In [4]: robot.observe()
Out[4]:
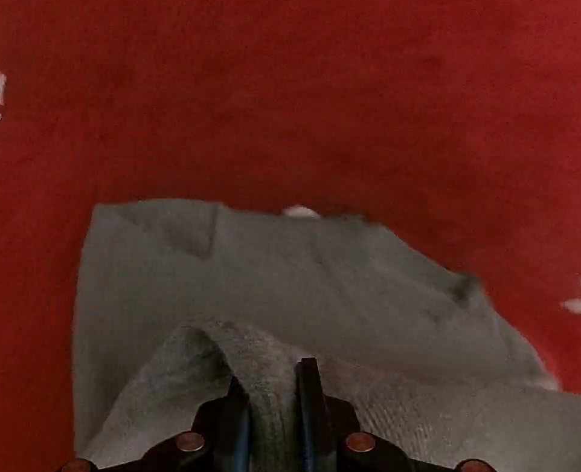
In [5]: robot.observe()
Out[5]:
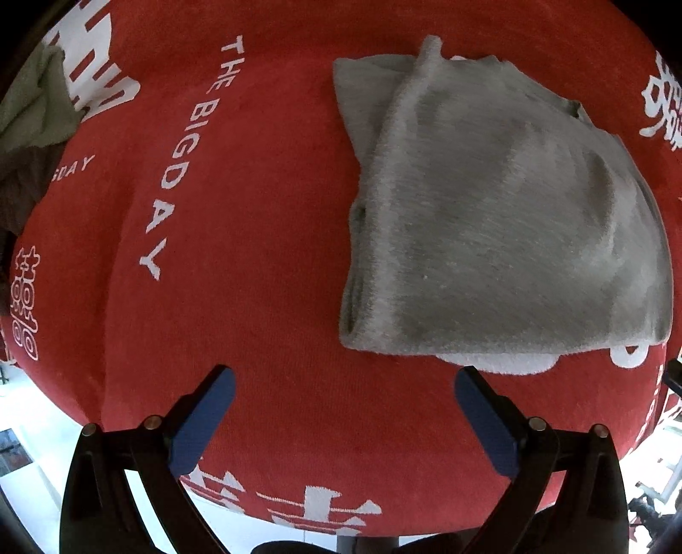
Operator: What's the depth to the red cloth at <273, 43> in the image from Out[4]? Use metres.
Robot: Looks like 0.163 m.
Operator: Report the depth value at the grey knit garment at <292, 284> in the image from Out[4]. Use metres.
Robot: Roughly 0.222 m.
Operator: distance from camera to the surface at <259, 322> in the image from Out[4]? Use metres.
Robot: I'd say 0.196 m.
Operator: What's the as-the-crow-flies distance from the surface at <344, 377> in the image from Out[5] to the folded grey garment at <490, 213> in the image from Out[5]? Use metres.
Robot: Around 0.128 m.
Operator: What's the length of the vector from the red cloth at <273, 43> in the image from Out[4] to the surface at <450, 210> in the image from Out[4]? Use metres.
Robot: 0.157 m or so.
